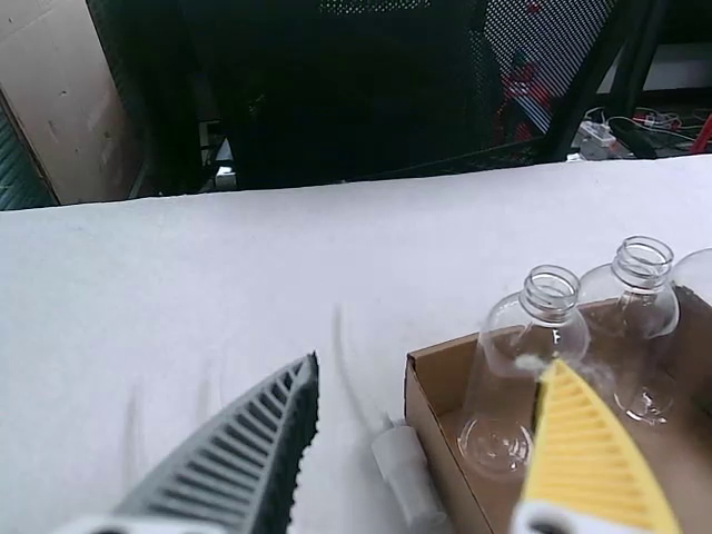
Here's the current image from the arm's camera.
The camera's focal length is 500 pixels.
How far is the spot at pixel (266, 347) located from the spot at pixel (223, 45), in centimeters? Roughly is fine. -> Somewhere around 35 cm.
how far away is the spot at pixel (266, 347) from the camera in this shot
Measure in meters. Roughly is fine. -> The camera is 0.33 m from the spot at pixel (266, 347).
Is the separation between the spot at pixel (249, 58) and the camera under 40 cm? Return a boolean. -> false
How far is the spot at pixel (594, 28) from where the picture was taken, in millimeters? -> That's 512 mm.
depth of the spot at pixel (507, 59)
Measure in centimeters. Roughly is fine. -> Somewhere near 55 cm.
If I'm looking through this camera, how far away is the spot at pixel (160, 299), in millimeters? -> About 372 mm from the camera.
